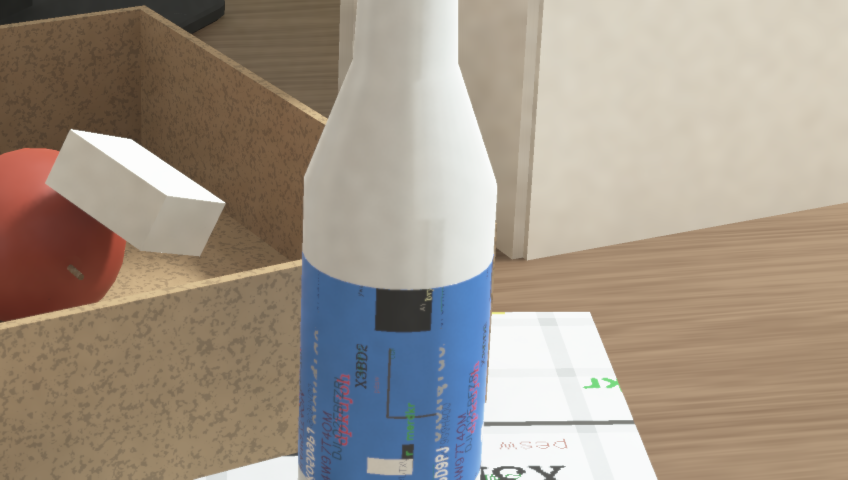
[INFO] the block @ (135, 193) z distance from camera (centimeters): 81.0
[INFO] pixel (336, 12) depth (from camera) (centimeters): 129.6
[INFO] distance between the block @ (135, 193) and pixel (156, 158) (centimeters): 4.3
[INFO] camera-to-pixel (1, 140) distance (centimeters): 102.1
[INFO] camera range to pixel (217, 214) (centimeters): 83.5
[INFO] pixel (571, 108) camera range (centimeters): 95.1
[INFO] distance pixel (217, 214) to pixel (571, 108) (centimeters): 19.1
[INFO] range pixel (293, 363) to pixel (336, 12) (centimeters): 54.3
